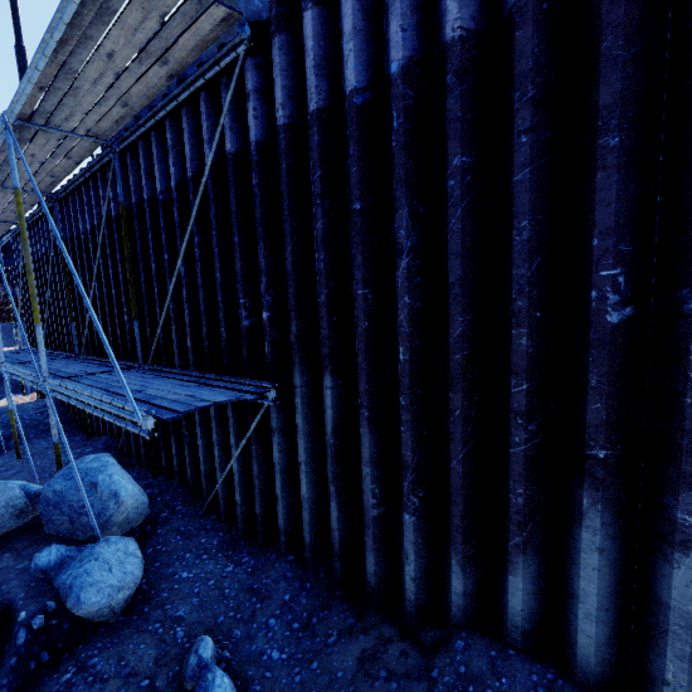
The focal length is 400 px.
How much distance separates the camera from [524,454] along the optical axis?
10.1ft

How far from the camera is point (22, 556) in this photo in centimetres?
526

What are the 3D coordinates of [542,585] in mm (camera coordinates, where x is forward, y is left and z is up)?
(3197, -1570, -1923)

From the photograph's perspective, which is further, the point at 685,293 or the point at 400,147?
the point at 400,147

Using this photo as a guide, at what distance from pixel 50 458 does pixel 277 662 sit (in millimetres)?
8094

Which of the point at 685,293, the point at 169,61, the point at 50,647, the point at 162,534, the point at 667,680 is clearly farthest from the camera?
the point at 162,534

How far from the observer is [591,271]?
270 centimetres

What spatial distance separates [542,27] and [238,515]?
6335 mm

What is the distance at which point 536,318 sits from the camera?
2.99m

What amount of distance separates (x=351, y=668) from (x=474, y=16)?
18.0 feet

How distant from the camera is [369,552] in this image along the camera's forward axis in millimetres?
4243

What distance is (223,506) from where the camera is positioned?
6216 millimetres

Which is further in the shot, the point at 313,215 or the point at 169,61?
the point at 169,61

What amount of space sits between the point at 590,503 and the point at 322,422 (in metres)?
2.74

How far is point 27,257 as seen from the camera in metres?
6.09

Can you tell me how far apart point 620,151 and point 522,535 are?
2.74 meters

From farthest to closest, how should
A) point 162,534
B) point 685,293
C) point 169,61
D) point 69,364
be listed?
point 69,364 > point 162,534 > point 169,61 > point 685,293

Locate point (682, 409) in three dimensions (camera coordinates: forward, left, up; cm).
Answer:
(247, -201, -39)

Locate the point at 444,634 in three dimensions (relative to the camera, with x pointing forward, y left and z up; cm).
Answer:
(355, -89, -261)

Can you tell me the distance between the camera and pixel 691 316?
2.40 meters

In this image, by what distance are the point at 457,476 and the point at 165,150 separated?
6.31 meters

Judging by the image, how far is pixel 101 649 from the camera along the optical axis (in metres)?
4.10

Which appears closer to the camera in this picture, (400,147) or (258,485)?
(400,147)
